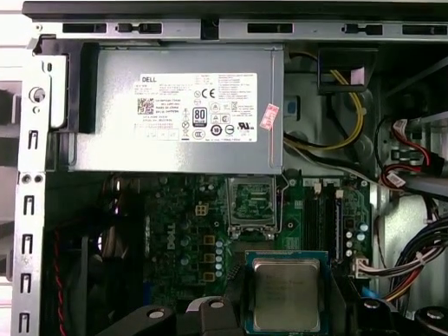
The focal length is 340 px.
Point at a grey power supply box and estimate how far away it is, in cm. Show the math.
Location: (190, 108)
Endpoints: (176, 171), (178, 46)
Size in the image = sqrt((178 - 176)^2 + (171 - 46)^2) = 125 px
Actual size ≈ 7.7 cm
Depth = focal length * actual size / size in the image = 340 * 7.7 / 125 = 20.9 cm
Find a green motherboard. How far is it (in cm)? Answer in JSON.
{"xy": [204, 220], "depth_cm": 34.8}
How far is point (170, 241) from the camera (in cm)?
34.8
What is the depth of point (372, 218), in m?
0.354
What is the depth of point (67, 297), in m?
0.206
